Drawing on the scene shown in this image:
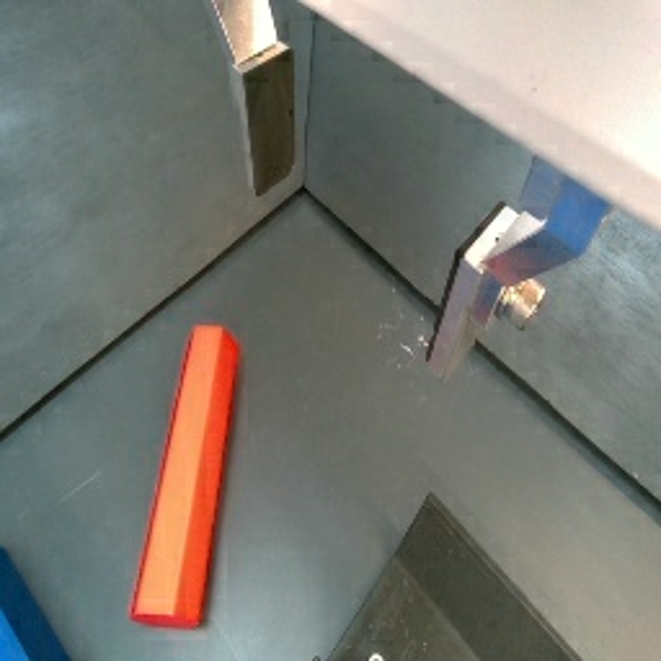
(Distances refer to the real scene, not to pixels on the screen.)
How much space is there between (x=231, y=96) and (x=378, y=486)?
0.967 feet

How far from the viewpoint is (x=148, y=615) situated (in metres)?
0.226

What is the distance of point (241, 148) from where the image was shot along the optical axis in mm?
388

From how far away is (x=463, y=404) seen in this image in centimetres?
32.0

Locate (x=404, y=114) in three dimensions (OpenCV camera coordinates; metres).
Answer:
(0.075, -0.151, 0.370)

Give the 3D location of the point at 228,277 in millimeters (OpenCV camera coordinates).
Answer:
(-88, -39, 380)

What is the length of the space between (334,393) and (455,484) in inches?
4.06

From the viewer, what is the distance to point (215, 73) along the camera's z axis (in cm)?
37.1

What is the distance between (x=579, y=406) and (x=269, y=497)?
0.234 metres

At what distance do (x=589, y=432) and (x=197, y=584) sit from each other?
0.927 feet

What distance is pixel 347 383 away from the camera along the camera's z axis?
0.329 m

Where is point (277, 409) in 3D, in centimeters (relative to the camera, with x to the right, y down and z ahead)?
(-3.5, 4.5, 31.8)

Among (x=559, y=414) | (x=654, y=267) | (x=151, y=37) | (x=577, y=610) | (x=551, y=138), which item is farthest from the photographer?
(x=151, y=37)

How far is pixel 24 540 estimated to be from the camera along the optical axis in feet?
0.891

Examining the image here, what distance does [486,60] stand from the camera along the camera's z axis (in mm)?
67

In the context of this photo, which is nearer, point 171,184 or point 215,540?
point 215,540

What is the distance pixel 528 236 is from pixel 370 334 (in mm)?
257

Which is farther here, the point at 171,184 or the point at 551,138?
the point at 171,184

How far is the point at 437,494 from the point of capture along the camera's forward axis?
0.941 feet

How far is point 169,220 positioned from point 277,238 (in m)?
0.103

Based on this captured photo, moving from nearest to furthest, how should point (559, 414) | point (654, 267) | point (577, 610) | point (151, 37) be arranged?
1. point (577, 610)
2. point (654, 267)
3. point (559, 414)
4. point (151, 37)

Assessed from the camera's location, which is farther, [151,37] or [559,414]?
[151,37]

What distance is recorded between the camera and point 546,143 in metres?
0.064
